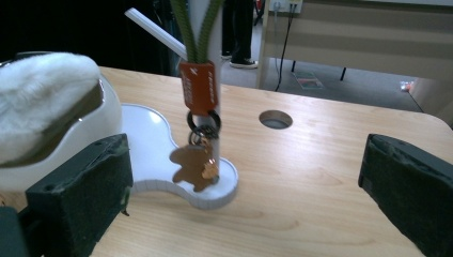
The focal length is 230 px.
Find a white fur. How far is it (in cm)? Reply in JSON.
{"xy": [46, 81], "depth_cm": 16.4}
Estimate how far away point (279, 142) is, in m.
0.304
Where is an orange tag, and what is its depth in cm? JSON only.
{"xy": [197, 73], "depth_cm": 14.5}
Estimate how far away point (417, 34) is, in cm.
117.4
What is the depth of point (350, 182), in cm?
25.5
